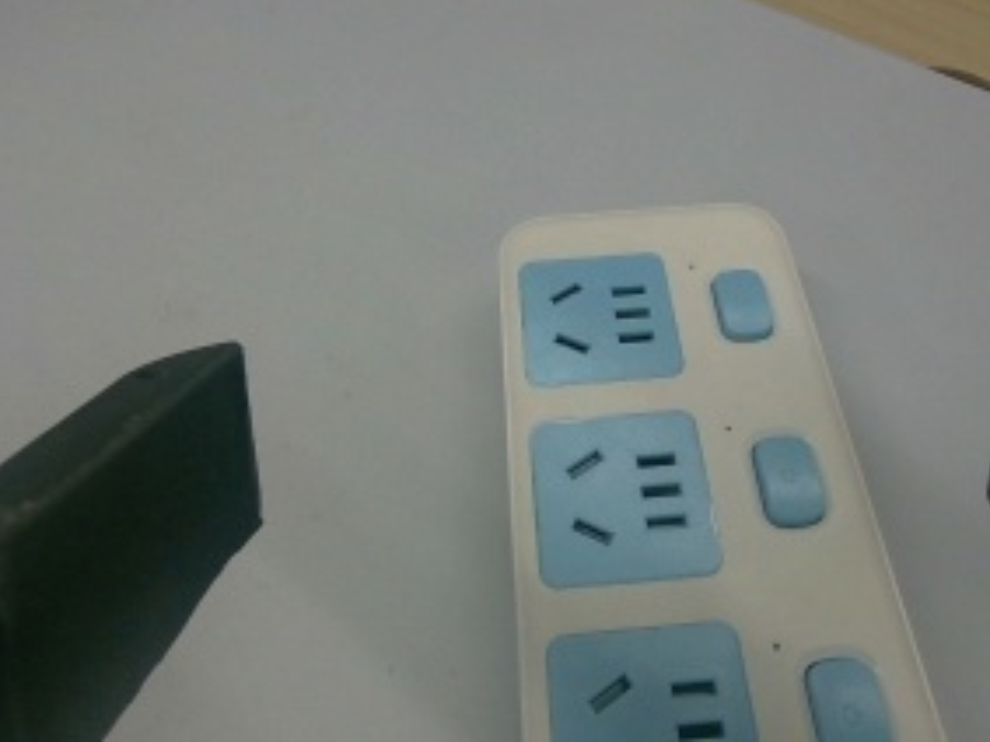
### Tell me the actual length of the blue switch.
0.7 inches.

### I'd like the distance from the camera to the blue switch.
5.9 inches.

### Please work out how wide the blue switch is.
0.5 inches.

